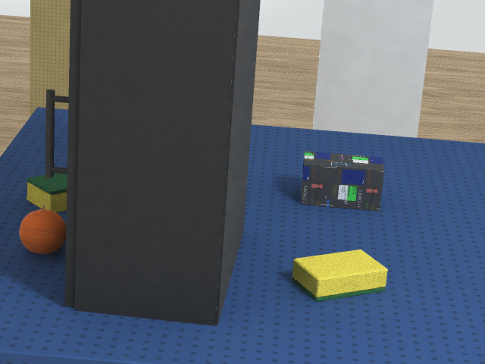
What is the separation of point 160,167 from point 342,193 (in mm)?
555

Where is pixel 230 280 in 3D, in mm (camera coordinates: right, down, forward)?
(-16, 138, 1707)

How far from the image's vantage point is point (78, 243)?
5.093 feet

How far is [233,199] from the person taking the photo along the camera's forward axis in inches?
64.11

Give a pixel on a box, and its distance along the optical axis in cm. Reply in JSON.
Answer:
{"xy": [342, 180], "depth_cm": 198.4}

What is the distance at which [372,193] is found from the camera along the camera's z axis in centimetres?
198.8

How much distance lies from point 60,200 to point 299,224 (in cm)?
37.7

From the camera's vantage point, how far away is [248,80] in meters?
1.69

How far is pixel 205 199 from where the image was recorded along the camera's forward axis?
1514mm

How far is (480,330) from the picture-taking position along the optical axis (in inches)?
63.46

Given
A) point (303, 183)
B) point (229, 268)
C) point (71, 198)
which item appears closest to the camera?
point (71, 198)

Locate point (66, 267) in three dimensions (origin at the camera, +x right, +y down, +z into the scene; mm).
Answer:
(-228, 110, 1570)

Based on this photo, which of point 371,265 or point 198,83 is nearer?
point 198,83

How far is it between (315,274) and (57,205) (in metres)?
0.46

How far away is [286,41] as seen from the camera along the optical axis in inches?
247.18

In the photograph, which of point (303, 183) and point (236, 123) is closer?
point (236, 123)

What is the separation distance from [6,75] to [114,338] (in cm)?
395.5

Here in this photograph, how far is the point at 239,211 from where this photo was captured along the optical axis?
1744 mm
